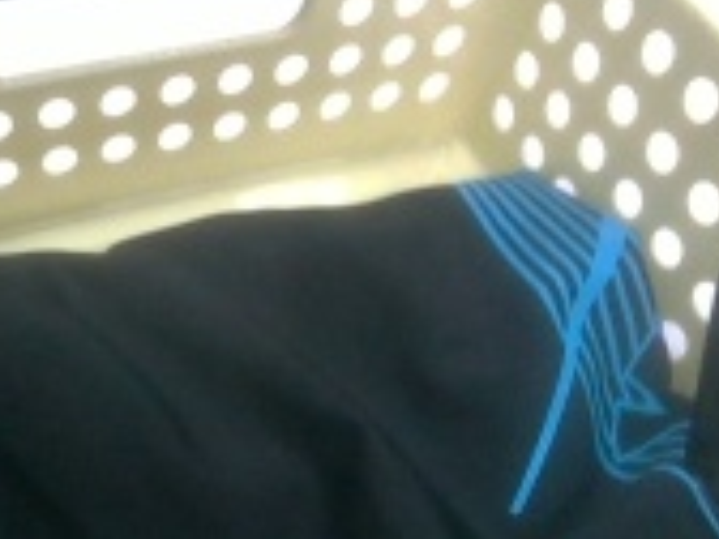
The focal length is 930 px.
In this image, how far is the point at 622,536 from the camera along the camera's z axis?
0.589 feet

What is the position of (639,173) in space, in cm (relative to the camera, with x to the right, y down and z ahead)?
(6.1, -2.2, 22.4)

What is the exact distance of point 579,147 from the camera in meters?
0.24

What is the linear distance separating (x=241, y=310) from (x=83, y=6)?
75mm

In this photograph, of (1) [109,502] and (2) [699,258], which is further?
(2) [699,258]

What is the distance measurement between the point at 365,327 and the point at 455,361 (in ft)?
0.07

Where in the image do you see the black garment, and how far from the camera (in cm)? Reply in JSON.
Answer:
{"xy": [280, 489], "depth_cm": 17.4}

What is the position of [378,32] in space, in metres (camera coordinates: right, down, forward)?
(0.004, -0.059, 0.236)

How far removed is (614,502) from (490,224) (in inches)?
2.77

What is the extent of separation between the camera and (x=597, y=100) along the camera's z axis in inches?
9.05

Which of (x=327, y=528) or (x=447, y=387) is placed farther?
(x=447, y=387)

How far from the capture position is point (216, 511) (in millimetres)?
168

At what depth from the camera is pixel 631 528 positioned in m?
0.18

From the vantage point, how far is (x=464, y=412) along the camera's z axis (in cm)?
19.6

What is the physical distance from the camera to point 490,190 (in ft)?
0.78

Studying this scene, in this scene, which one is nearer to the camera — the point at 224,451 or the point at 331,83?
the point at 224,451

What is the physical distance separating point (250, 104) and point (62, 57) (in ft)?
0.17

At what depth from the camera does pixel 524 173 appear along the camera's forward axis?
247mm
